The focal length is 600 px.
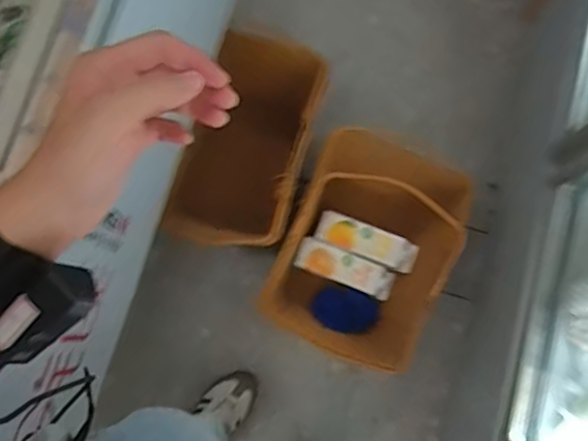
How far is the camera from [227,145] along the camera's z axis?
1.398m

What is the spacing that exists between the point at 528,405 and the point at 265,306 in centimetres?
55.5

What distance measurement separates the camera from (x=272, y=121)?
1368 mm

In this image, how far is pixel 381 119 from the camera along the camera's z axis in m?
1.495

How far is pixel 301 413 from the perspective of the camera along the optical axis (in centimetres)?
150.2

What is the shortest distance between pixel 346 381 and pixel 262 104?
713 millimetres

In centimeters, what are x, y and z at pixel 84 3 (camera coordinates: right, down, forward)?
(-24.0, -24.9, 69.1)

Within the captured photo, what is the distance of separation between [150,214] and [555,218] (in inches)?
28.82

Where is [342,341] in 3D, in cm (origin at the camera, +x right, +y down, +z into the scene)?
(10.2, 25.7, 128.4)

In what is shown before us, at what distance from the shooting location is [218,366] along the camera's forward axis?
146.9cm

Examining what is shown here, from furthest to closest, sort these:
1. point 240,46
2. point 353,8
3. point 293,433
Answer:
point 353,8
point 293,433
point 240,46

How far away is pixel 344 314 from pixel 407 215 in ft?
0.907

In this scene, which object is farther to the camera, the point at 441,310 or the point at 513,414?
the point at 441,310

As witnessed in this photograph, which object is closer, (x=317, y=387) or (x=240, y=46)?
(x=240, y=46)

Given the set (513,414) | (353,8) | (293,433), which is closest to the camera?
(513,414)

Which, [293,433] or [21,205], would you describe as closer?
[21,205]

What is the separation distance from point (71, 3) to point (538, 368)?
35.90 inches

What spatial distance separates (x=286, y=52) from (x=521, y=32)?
0.638m

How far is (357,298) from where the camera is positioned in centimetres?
143.4

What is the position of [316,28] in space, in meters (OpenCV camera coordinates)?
(0.062, -0.535, 1.682)

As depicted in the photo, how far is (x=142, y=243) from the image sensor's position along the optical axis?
1.098m

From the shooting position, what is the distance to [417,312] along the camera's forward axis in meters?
1.311

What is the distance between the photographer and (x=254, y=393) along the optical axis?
143.3 centimetres
